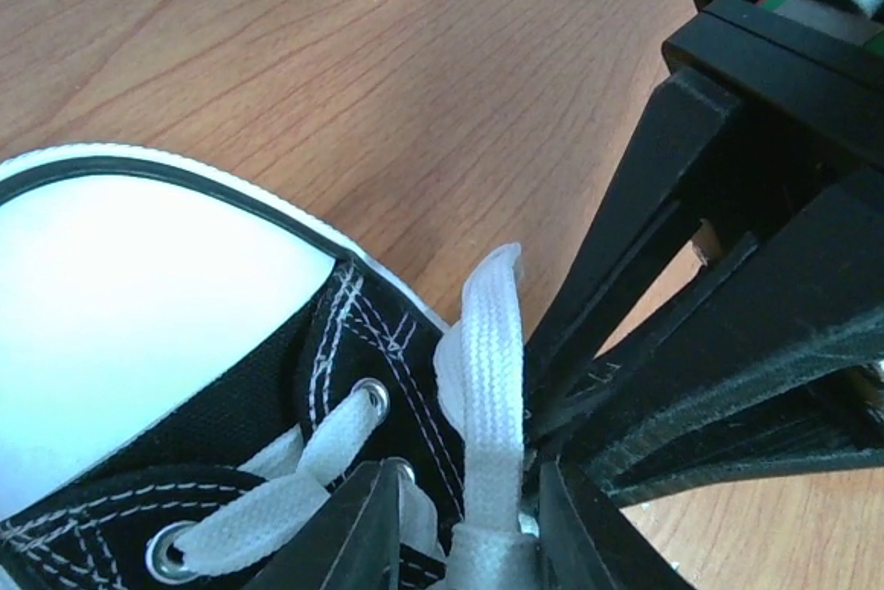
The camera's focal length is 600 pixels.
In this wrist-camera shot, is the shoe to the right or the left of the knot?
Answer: left
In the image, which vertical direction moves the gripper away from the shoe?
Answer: down
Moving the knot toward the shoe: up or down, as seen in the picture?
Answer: up
